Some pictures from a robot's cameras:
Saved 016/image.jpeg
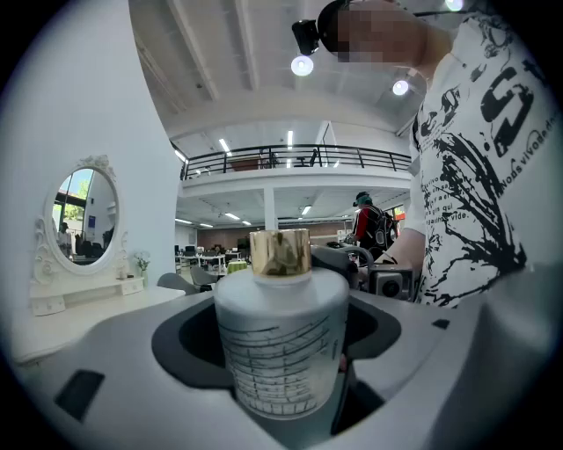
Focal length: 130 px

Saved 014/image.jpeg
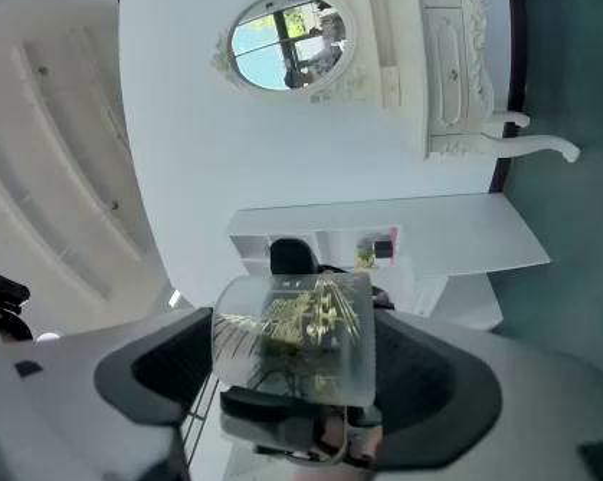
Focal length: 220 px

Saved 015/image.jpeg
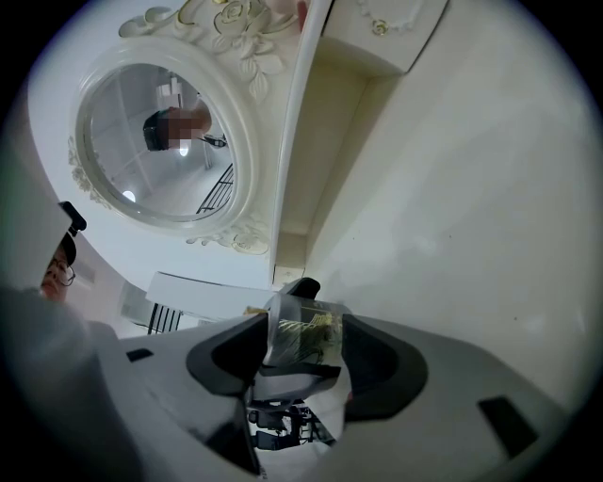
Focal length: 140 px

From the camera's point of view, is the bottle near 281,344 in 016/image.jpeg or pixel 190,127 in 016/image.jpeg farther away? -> Pixel 190,127 in 016/image.jpeg
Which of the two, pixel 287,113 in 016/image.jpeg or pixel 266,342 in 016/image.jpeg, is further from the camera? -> Pixel 287,113 in 016/image.jpeg
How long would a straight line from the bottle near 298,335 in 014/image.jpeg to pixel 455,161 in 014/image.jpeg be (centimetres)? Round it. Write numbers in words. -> One hundred forty-one centimetres
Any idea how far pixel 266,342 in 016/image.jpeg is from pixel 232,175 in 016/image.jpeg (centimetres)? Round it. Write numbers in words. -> Three hundred forty-nine centimetres
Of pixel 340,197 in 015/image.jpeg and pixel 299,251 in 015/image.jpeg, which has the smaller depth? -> Pixel 340,197 in 015/image.jpeg
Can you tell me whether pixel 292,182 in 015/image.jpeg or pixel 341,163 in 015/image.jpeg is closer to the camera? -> Pixel 341,163 in 015/image.jpeg
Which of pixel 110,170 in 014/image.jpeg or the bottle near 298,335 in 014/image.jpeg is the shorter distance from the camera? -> The bottle near 298,335 in 014/image.jpeg
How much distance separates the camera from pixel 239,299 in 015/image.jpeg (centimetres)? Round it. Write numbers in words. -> One hundred one centimetres
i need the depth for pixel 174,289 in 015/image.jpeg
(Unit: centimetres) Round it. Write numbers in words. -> Ninety centimetres
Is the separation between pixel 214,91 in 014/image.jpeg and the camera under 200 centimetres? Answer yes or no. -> Yes
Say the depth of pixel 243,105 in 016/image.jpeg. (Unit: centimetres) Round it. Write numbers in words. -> Three hundred five centimetres
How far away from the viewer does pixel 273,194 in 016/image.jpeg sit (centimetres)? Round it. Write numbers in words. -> Three hundred six centimetres
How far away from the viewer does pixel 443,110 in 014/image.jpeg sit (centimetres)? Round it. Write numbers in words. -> Fifty-four centimetres
